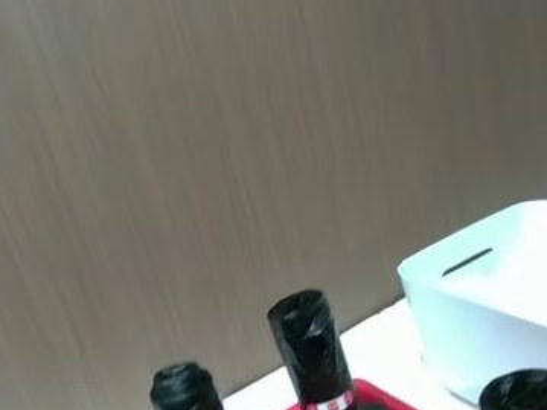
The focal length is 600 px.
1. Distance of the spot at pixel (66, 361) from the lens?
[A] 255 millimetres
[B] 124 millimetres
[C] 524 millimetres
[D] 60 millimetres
C
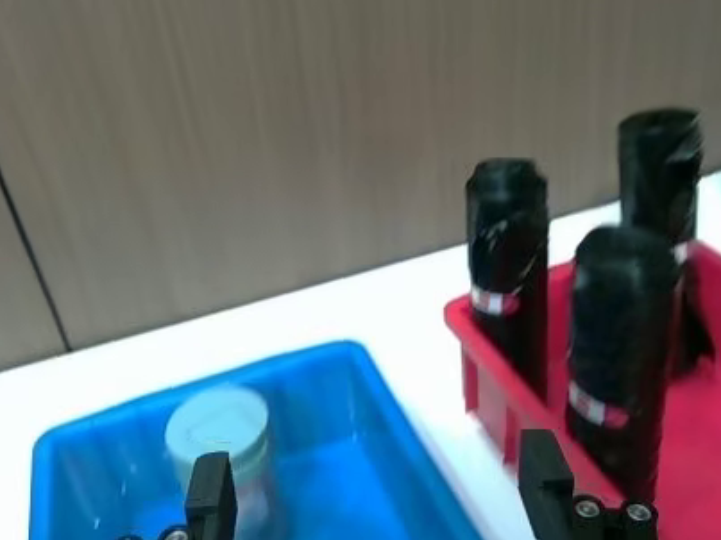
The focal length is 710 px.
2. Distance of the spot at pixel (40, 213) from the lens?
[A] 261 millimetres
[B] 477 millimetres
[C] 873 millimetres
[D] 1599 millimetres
B
